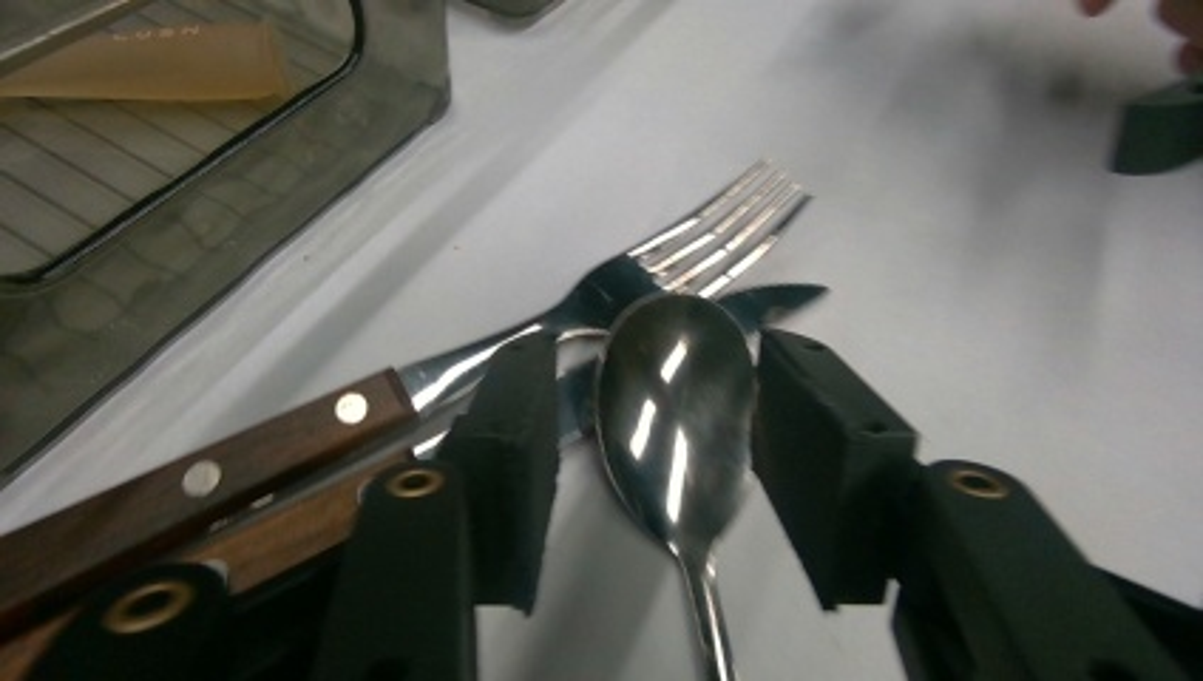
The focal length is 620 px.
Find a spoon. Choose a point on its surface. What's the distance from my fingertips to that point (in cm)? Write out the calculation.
Where the fingertips would meet: pixel (654, 380), depth ≈ 11.4 cm
Spoon: pixel (673, 375), depth ≈ 10.3 cm
Forward = object depth − fingertip depth = 10.3 − 11.4 = -1.1 cm
Right of the fingertips ≈ 0.2 cm
Down from the fingertips ≈ -0.1 cm
Total distance = √(forward² + right² + down²) = √((-1.1)² + 0.2² + (-0.1)²) = 1.1 cm
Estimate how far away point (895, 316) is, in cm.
16.2
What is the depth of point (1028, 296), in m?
0.172
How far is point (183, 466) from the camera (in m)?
0.107
